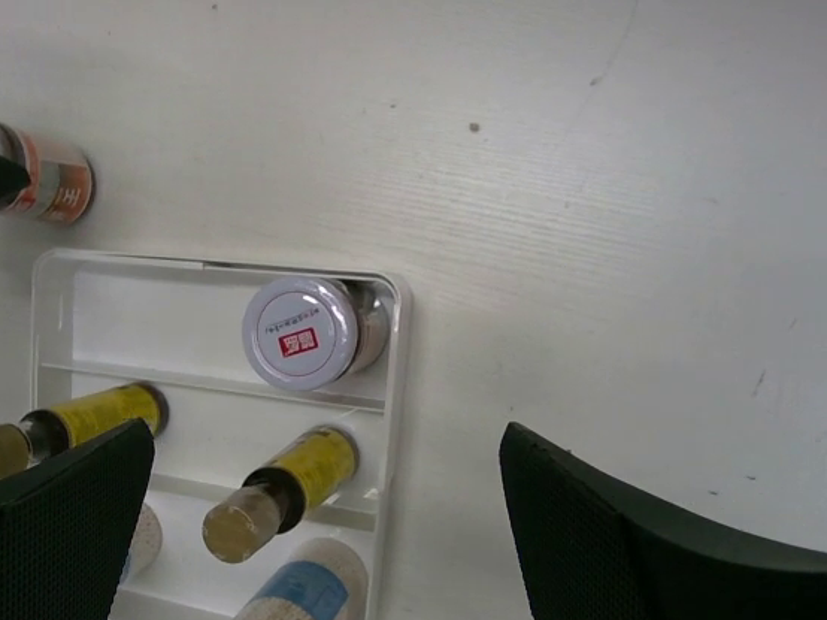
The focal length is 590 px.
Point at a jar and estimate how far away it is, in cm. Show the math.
Pixel: (314, 329)
Opposite edges: (317, 278), (317, 387)
Span in pixels = 387 - 278 = 109 px
Real span ≈ 5.7 cm
Distance = focal length × real span / span in pixels = 590 × 5.7 / 109 = 30.9 cm
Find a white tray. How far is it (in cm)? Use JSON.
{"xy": [118, 320], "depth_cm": 44.6}
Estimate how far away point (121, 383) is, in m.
0.451
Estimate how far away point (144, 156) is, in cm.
43.6
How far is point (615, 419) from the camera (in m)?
0.360
